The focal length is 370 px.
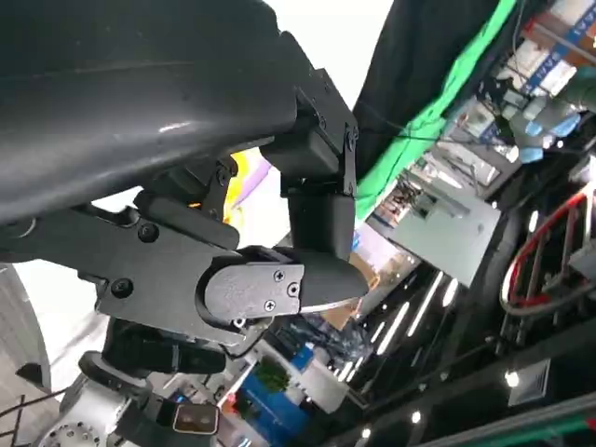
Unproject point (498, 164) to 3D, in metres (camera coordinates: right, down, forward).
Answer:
(2.517, -0.784, 4.691)

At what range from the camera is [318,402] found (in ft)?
15.37

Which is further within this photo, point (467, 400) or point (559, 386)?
point (467, 400)

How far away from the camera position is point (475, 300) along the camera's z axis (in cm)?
366.0

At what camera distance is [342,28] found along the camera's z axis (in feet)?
1.31

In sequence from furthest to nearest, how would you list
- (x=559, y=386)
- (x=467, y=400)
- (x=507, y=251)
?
(x=507, y=251) > (x=467, y=400) > (x=559, y=386)

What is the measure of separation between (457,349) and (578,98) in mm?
2944

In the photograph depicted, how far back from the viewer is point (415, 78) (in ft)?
2.52

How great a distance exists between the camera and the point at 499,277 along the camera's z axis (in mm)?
3742

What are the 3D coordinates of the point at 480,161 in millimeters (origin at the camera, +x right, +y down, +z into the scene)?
(2295, -822, 4710)

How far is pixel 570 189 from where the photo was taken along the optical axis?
161.45 inches

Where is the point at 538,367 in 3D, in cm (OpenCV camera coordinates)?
(154.5, 93.8, 237.7)

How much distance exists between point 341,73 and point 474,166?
4669 millimetres

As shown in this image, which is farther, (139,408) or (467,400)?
(467,400)

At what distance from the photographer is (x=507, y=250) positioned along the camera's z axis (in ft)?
12.98

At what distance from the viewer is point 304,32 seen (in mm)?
334

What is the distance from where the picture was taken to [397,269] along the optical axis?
500.6 centimetres

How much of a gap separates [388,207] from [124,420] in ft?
13.86

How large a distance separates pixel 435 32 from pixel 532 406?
2509 mm

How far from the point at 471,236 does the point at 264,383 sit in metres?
4.14

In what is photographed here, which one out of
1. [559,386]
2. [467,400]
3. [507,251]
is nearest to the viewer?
[559,386]

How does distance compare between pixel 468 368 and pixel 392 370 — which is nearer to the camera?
pixel 468 368

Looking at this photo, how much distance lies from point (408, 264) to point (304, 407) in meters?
2.37
